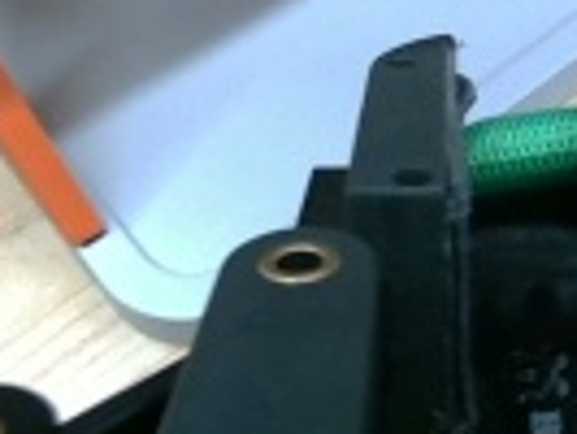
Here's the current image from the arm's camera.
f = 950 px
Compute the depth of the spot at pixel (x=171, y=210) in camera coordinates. Maybe 0.198 m.
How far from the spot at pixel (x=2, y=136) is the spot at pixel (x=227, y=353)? approx 0.125 m
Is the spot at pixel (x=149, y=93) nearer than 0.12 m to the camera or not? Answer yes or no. No.
